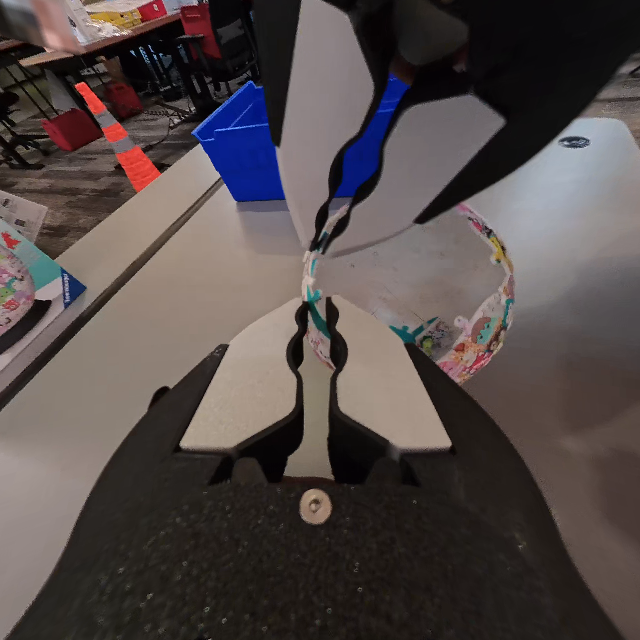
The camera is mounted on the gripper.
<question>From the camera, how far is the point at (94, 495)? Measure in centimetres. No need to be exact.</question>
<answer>5</answer>
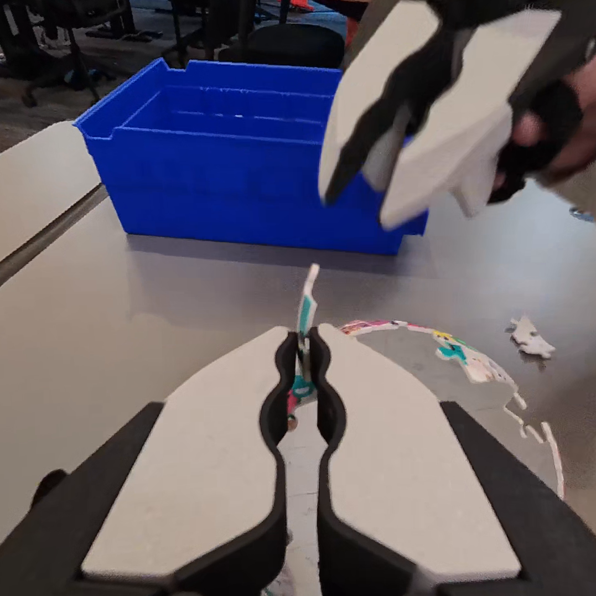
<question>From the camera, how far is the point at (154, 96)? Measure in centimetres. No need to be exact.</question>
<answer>53</answer>
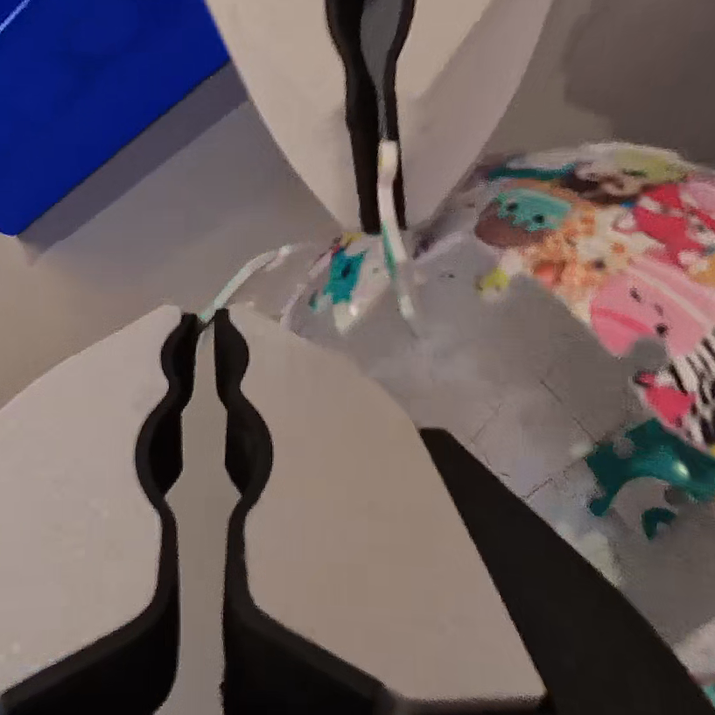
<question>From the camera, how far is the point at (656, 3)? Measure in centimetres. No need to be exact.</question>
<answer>27</answer>
